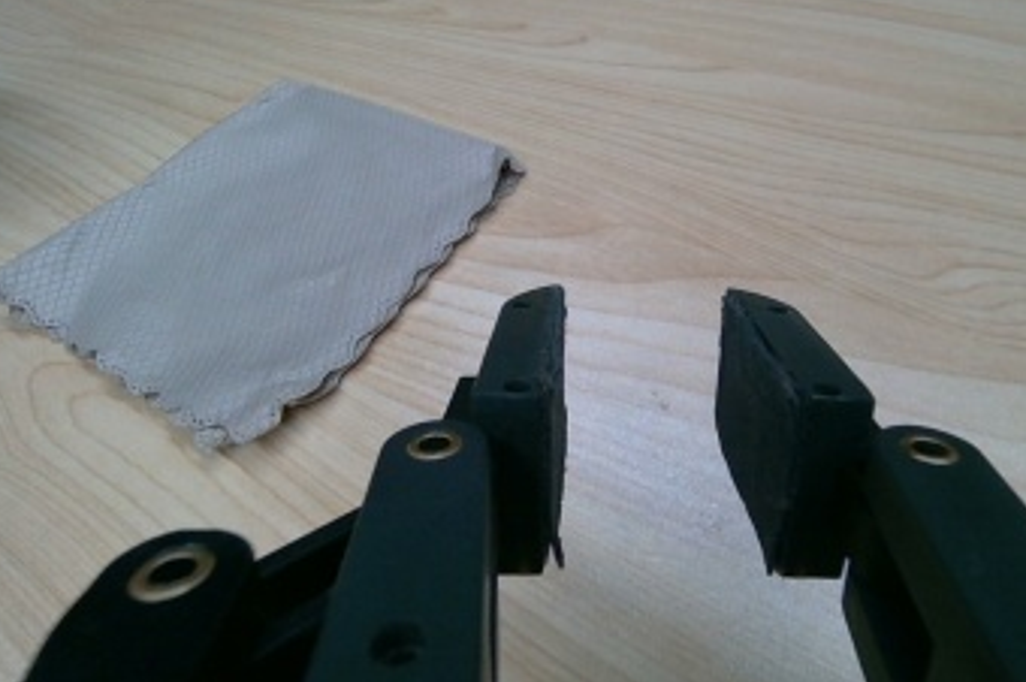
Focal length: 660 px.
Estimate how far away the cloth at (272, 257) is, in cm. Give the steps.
Physical size ≈ 13.9 cm
Opposite edges: (104, 369), (461, 133)
Apparent size = √((461 − 104)² + (369 − 133)²) = 428 px
Distance from the camera = focal length × physical size ÷ apparent size = 660 × 13.9 ÷ 428 = 21.4 cm
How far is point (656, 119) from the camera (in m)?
0.243
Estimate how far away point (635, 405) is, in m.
0.168
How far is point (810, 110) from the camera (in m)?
0.237
